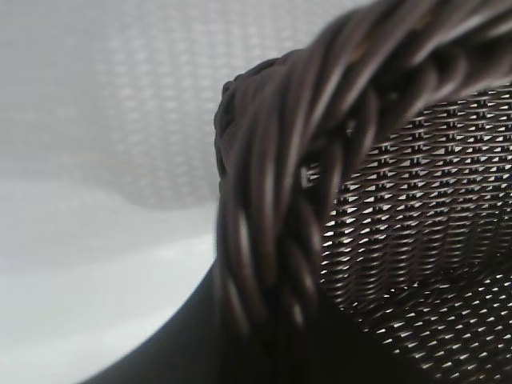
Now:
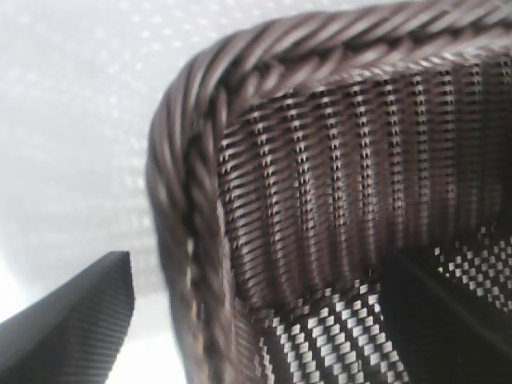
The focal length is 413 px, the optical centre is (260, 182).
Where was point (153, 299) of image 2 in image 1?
[133, 254]
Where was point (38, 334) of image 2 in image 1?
on the gripper
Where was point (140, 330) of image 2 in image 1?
[116, 281]
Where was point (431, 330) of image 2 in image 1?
on the gripper
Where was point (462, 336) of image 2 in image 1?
on the gripper
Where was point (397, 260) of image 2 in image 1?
on the gripper
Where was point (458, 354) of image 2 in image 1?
on the gripper
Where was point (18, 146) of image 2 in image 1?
[43, 84]
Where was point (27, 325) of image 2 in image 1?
on the gripper
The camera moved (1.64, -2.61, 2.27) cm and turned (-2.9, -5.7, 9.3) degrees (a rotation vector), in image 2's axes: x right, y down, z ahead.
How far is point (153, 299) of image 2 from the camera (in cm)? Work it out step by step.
Same point in image 1: (133, 254)
Lens distortion: small
With the camera's turn undone = (133, 254) rotated by (2.9, 5.7, -9.3) degrees = (189, 247)
Parallax in y = 247 − 299 = -52 px
Pixels from centre = 247 − 182 = 65 px
Depth = (focal length × move down − pixels from centre × move ahead) ÷ parallax = (413 × (-2.61) − 65 × 2.27) ÷ (-52) = (-1077.93 − 147.55) ÷ (-52) = -1225.48 ÷ (-52) = 23.6 cm
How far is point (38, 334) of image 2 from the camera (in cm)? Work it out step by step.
Same point in image 1: it moves with the camera, so can't triangulate
Estimated depth ≈ 7.4 cm
